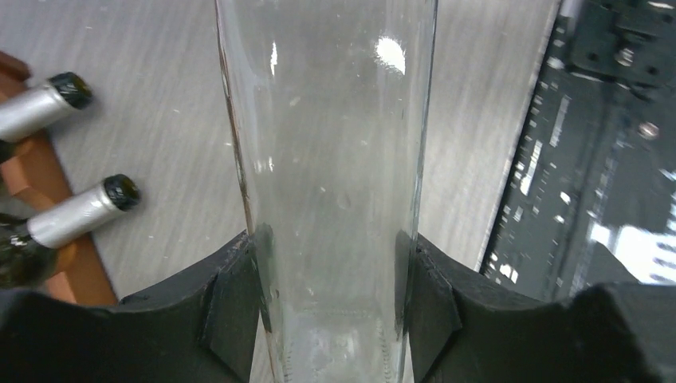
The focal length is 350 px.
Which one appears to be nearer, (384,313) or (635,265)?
(384,313)

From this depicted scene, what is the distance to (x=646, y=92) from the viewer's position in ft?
0.800

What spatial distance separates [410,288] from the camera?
0.115 meters

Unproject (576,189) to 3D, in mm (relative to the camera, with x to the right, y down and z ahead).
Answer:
(173, -3, 247)

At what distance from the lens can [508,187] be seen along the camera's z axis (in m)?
0.254

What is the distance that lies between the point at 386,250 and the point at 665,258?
0.237 metres

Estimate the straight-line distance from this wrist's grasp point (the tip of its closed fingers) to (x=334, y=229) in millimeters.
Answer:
29

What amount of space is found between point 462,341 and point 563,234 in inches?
8.84

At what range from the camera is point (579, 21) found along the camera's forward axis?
10.07 inches

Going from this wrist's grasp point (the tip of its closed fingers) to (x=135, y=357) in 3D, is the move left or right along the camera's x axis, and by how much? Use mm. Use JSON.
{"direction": "left", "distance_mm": 30}

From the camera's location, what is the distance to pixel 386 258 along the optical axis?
0.125m

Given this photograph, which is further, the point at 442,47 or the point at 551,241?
the point at 442,47

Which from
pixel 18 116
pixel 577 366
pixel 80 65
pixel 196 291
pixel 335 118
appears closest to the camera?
pixel 577 366

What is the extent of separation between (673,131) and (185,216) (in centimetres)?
36.8

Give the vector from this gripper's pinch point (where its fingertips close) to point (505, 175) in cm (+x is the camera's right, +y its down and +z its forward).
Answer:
(12.7, -3.1, 10.5)

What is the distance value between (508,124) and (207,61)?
0.815 feet

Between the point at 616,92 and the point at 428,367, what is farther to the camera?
the point at 616,92

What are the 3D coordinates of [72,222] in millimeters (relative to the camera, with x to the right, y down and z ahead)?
(-190, 20, 245)

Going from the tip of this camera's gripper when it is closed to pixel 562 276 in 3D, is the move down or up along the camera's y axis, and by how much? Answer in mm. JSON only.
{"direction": "down", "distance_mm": 41}

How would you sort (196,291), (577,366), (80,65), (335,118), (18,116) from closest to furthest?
(577,366)
(196,291)
(335,118)
(18,116)
(80,65)

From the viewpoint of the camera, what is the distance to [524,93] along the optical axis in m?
0.259

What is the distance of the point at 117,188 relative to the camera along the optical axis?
24.8 centimetres

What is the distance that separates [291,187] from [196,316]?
56 millimetres

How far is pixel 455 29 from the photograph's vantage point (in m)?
0.270

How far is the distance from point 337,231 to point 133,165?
24.2 centimetres

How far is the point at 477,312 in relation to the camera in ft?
0.201

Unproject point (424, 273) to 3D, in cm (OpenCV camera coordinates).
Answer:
(2.4, 2.2, 9.6)
